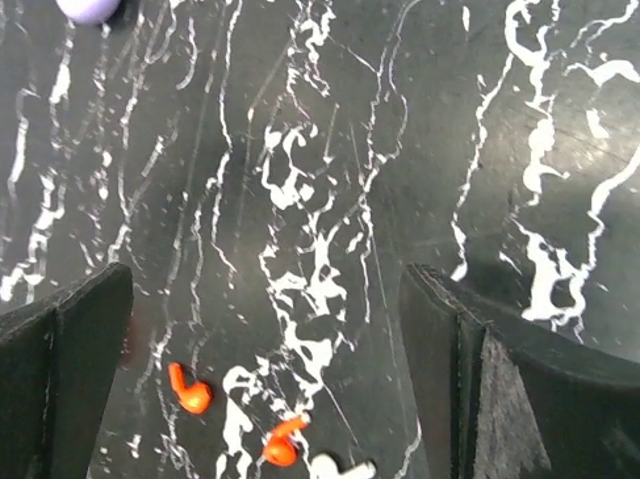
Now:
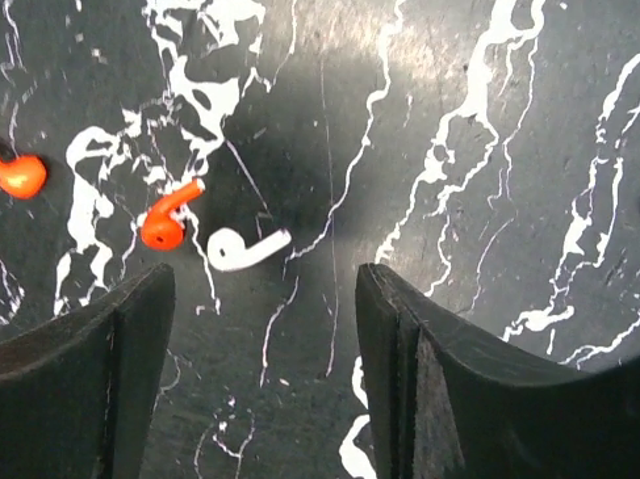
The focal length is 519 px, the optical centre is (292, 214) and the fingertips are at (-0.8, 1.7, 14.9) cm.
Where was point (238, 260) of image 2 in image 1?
out of view
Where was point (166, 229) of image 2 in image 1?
[283, 449]
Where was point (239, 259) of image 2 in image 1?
out of view
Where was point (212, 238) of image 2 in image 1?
[314, 461]
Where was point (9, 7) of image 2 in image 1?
[195, 287]
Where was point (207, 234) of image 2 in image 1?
[312, 457]
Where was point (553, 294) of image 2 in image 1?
out of view
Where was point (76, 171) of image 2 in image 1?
[229, 396]
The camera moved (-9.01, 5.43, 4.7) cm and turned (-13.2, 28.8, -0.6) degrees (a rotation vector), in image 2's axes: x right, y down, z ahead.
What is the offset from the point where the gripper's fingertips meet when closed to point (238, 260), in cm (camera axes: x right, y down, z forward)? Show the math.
In image 1: out of view, so can't triangulate
Depth by eye ≈ 20.5 cm
Right of the camera = (x - centre x) * depth / focal length = (238 - 292) * 20.5 / 519 = -2.1 cm
Down from the camera = (y - centre y) * depth / focal length = (260 - 214) * 20.5 / 519 = 1.8 cm
From the fingertips = (right, down, depth) - fingertips = (-2.1, 1.8, 20.5) - (-0.8, 1.7, 14.9) = (-1.3, 0.1, 5.6) cm
Between the fingers? no
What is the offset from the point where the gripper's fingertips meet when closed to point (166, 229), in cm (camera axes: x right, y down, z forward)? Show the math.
In image 1: (283, 449)
Lens distortion: small
Without the rotation = (283, 449) rotated by (13.2, -28.8, 0.6) degrees = (4, 336)
Shift in x = 4 - 166 = -162 px
Pixels from centre = 4 - 292 = -288 px
Depth = (focal length * move right - pixels from centre * move ahead) / shift = (519 * (-9.01) - (-288) * 4.7) / (-162) = (-4676.19 - (-1353.6)) / (-162) = -3322.59 / (-162) = 20.5 cm
Right of the camera = (x - centre x) * depth / focal length = (166 - 292) * 20.5 / 519 = -5.0 cm
Down from the camera = (y - centre y) * depth / focal length = (229 - 214) * 20.5 / 519 = 0.6 cm
From the fingertips = (right, down, depth) - fingertips = (-5.0, 0.6, 20.5) - (-0.8, 1.7, 14.9) = (-4.2, -1.1, 5.6) cm
Between the fingers? no
